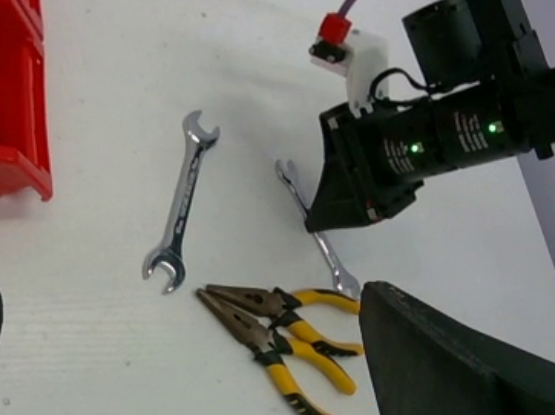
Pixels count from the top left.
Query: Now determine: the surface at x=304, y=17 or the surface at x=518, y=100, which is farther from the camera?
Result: the surface at x=304, y=17
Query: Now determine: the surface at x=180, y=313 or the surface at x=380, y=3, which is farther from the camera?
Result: the surface at x=380, y=3
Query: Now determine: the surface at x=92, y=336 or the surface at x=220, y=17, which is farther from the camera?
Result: the surface at x=220, y=17
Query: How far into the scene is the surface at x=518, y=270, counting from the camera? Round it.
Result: 78 centimetres
